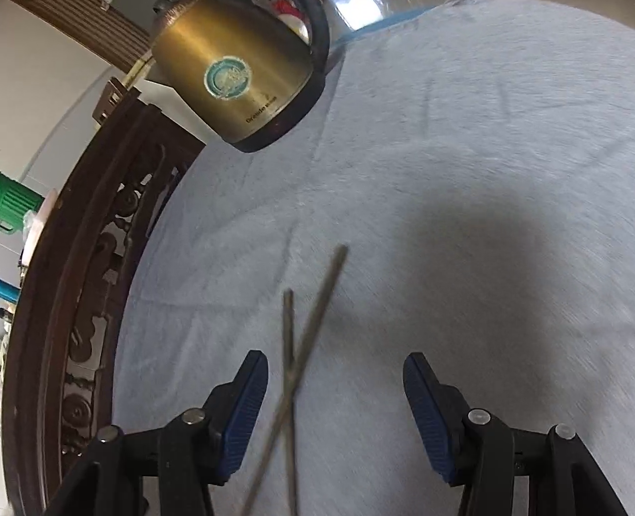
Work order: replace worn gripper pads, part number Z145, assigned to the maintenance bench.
Query: Work out how far the chopsticks seen at (x=292, y=373) is from the camera's viewpoint.
Result: 20.2 cm.
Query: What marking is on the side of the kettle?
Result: A round teal sticker
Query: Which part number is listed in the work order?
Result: The part number listed is Z145.
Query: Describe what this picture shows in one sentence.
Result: A black two-fingered gripper is held over a table with a pale grey-blue cloth, where two thin sticks lie crossed near a gold and black kettle and a dark carved wooden chair back.
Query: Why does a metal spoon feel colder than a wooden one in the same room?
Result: Metal conducts heat away from your hand faster than wood does.
